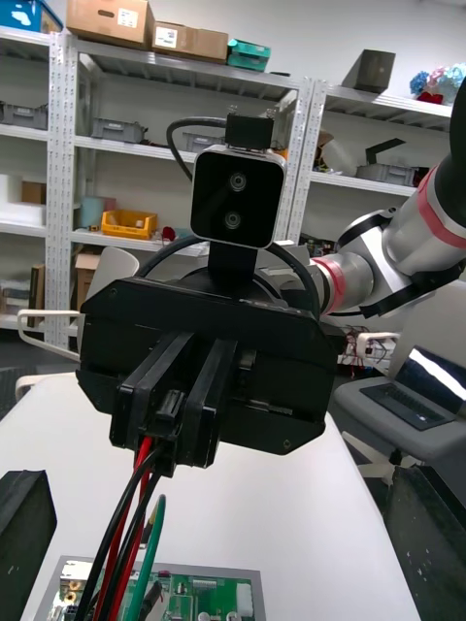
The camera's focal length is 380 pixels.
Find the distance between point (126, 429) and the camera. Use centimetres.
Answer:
11.5
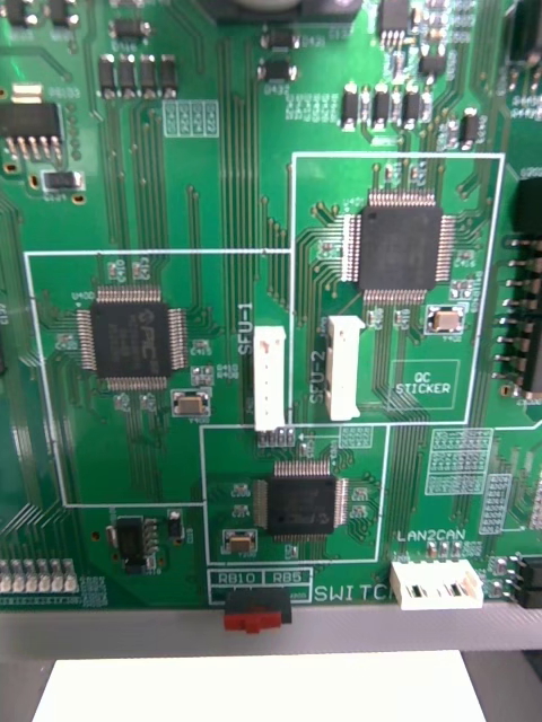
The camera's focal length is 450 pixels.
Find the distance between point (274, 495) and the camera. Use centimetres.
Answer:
6.4
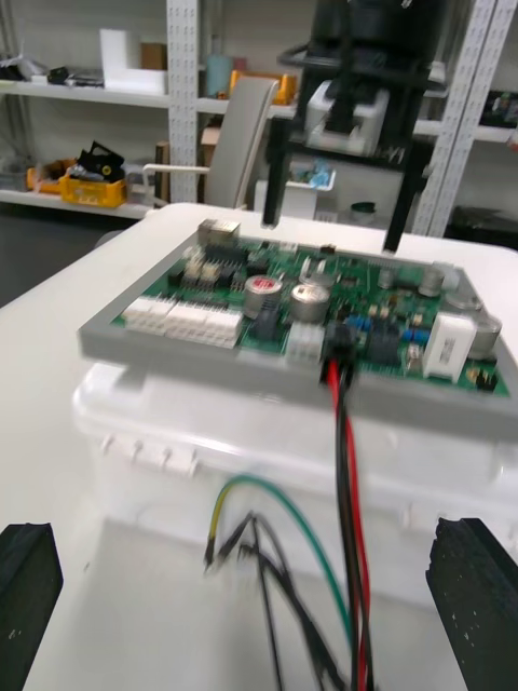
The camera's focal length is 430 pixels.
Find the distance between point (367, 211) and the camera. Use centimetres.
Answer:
254.1
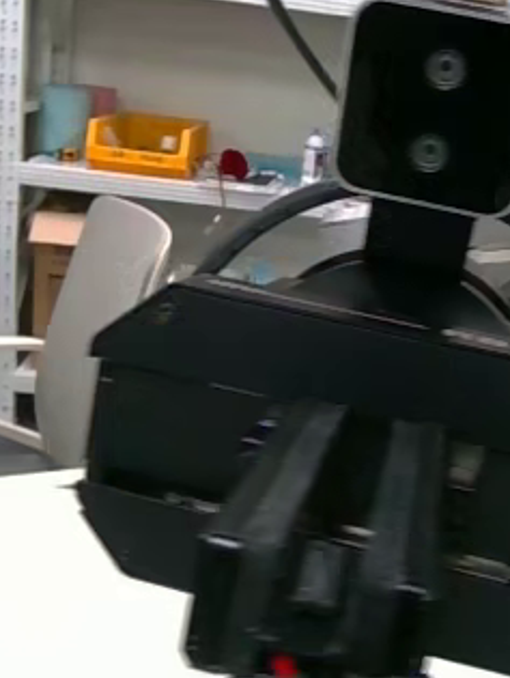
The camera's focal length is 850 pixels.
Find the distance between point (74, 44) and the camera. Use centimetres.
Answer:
276.4
